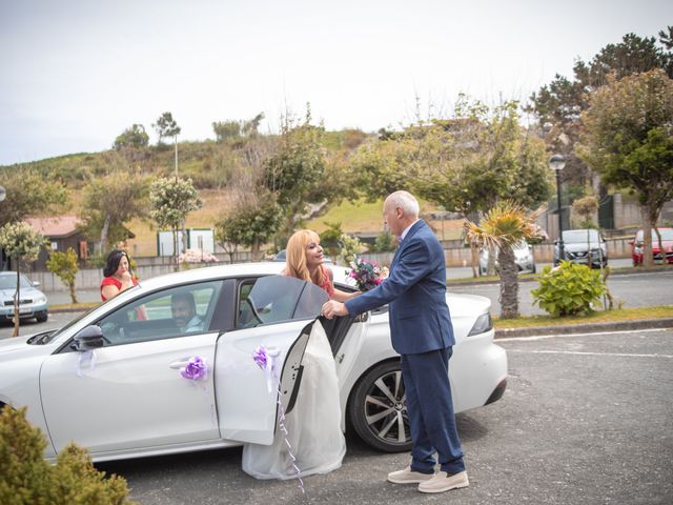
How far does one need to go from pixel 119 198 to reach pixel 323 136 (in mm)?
18910

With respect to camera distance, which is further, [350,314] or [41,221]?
[41,221]

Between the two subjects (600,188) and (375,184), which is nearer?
(375,184)

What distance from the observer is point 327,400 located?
4.70 meters

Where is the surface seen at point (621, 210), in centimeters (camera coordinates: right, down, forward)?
(2011, -293, 4678)

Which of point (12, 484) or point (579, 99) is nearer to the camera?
point (12, 484)

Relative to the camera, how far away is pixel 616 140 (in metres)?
24.7

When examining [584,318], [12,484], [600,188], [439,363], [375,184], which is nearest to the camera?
[12,484]

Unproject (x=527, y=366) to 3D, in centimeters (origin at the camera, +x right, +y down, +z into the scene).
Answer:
(242, 145, 843)

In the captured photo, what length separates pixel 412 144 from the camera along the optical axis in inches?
965

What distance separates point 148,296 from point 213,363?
803mm

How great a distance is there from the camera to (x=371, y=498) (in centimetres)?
439

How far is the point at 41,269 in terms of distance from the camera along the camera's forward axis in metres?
43.2

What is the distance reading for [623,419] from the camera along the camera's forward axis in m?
5.86

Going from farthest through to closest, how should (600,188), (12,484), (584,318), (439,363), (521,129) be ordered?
(600,188) → (521,129) → (584,318) → (439,363) → (12,484)

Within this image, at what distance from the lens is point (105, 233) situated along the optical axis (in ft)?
152

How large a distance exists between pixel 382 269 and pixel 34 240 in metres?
23.1

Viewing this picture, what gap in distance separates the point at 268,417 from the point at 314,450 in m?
0.41

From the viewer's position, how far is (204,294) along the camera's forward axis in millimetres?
5230

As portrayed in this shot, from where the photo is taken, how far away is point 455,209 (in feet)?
79.8

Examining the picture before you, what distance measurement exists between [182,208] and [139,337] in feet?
79.8

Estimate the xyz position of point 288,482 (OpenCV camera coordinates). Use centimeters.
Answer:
(-34, 165, 476)

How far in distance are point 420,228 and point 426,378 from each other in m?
1.01
